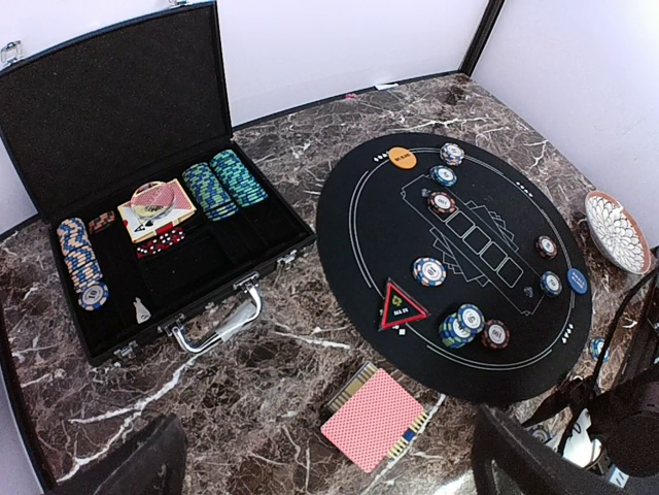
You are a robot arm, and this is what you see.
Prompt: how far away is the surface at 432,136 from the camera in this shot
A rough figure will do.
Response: The camera is 62 cm from the surface at 432,136.

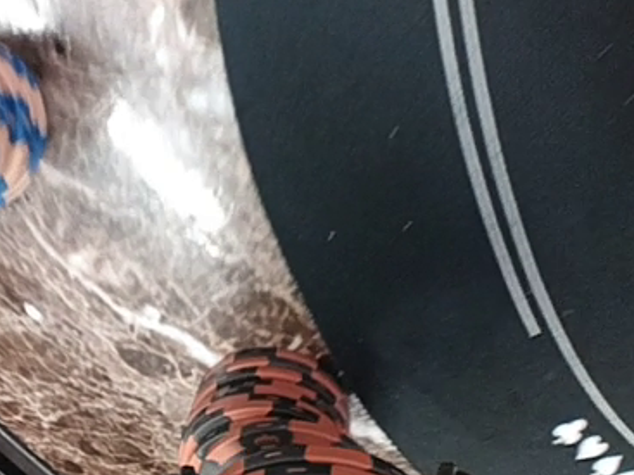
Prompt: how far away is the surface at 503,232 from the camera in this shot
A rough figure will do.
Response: The camera is 13 cm from the surface at 503,232.

